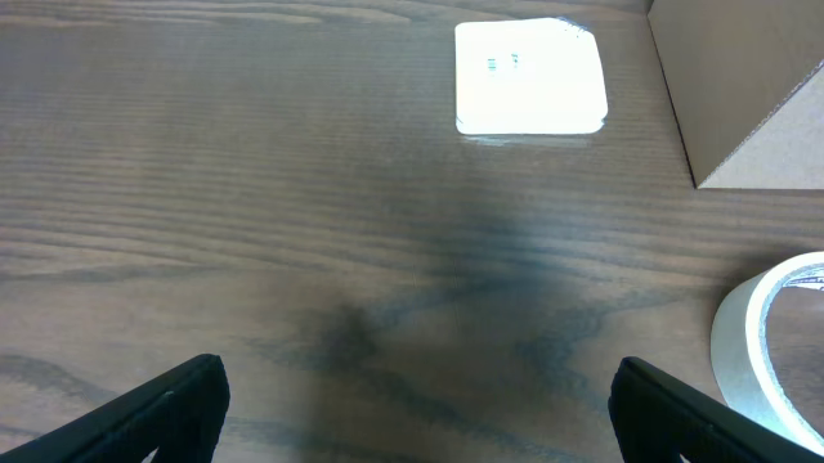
Robot, how far forward along the gripper's pointing direction is the white tape roll from your fingertips? [cm] Don't use digits. Answer: four centimetres
State the up/down offset of the white tape roll from the gripper's pointing line in the gripper's own frame. [cm] Don't use digits. Answer: five centimetres down
The white tape roll sideways from the fingers: how far? [cm] Don't use digits. Answer: twelve centimetres right
